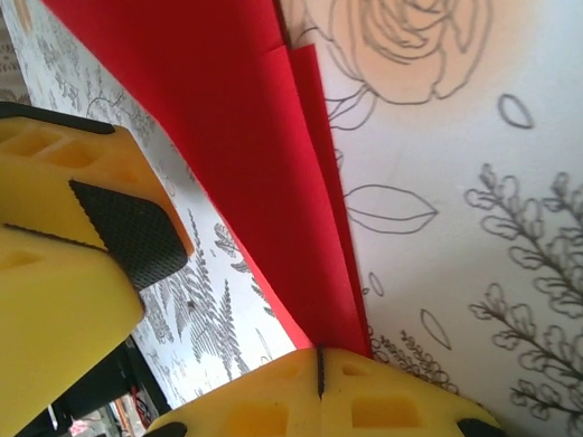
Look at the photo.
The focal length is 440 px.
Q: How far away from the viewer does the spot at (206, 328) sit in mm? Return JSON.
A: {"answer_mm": 186}
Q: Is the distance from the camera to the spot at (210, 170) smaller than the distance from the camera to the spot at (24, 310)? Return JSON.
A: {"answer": false}
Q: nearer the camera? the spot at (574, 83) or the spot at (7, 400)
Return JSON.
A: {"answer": "spot at (574, 83)"}
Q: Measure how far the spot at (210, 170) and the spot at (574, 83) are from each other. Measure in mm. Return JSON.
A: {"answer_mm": 72}
